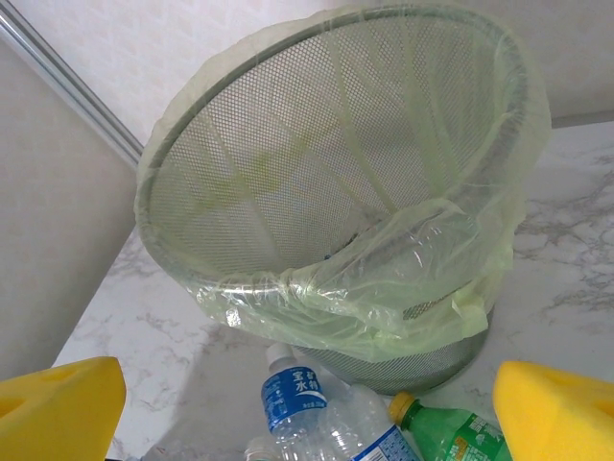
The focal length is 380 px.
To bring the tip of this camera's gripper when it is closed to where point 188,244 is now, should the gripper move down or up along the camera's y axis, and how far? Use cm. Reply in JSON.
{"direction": "up", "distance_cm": 2.8}

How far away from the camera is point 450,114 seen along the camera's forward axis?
0.313m

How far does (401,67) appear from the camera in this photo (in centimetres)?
31.8

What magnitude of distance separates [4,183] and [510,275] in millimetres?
782

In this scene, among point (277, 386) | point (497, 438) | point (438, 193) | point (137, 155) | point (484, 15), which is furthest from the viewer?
point (137, 155)

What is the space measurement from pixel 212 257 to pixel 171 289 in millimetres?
352

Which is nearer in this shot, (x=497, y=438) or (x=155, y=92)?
(x=497, y=438)

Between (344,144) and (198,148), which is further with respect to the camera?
(344,144)

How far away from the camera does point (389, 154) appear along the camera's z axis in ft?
1.330

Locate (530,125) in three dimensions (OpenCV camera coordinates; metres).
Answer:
(0.105, -0.051, 0.175)

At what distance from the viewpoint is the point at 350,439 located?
32.0 cm

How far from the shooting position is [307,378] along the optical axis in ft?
1.279

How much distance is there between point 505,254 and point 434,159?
0.171 m

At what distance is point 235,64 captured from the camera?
1.109ft

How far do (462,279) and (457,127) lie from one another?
0.179 m

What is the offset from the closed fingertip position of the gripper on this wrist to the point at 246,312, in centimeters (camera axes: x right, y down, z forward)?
(-3.1, 0.3, 9.4)

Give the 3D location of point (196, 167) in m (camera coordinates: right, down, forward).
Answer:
(-0.097, -0.058, 0.330)

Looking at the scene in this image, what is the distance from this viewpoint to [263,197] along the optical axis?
15.80 inches

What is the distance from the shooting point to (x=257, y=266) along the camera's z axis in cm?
39.2

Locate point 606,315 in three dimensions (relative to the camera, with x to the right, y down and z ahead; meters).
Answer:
(0.289, 0.079, 0.360)

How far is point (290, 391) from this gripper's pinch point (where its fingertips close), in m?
0.309

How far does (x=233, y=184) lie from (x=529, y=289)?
1.083ft

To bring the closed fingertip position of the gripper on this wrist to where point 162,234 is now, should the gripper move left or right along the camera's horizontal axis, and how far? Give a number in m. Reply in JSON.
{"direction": "left", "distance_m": 0.095}

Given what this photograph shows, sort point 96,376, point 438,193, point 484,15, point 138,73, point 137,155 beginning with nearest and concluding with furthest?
point 96,376 → point 484,15 → point 438,193 → point 138,73 → point 137,155

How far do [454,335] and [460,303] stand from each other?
3.0cm

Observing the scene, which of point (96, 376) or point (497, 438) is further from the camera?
point (497, 438)

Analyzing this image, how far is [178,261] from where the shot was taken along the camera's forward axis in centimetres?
21.5
